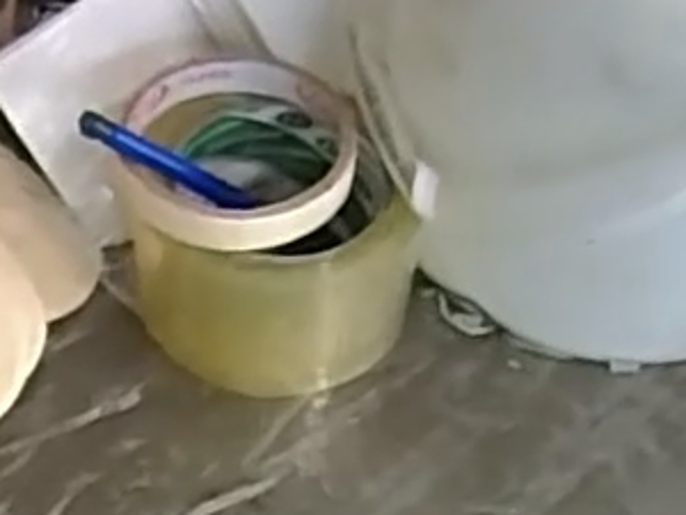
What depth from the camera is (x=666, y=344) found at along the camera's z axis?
0.517 m

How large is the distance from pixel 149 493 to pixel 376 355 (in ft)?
0.323

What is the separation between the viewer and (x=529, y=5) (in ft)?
1.356

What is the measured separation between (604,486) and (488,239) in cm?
9.5

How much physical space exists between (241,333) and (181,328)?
24mm

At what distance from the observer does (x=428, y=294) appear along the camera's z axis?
53.5cm

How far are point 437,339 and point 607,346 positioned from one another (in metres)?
0.063

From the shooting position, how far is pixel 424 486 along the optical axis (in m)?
0.478

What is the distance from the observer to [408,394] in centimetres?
50.2

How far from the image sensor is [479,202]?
490 mm

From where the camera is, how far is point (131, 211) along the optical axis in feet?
1.549

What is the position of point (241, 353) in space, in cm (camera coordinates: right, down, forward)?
(-3.7, 3.4, 48.7)

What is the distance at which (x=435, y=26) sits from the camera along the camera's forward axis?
45.3cm

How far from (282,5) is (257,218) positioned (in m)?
0.125

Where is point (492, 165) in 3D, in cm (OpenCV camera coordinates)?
(5.2, -3.2, 47.6)

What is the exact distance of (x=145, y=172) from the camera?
465 millimetres

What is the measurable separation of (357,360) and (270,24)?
143 millimetres

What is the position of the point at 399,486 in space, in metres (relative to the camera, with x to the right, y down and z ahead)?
(0.019, 0.079, 0.478)
